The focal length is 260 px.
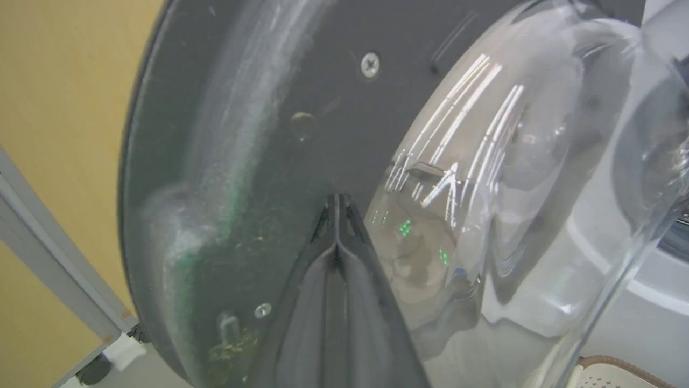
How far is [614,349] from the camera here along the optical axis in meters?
0.41

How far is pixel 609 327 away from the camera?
1.402ft

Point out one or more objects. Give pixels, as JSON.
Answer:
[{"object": "yellow wall", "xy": [54, 108]}]
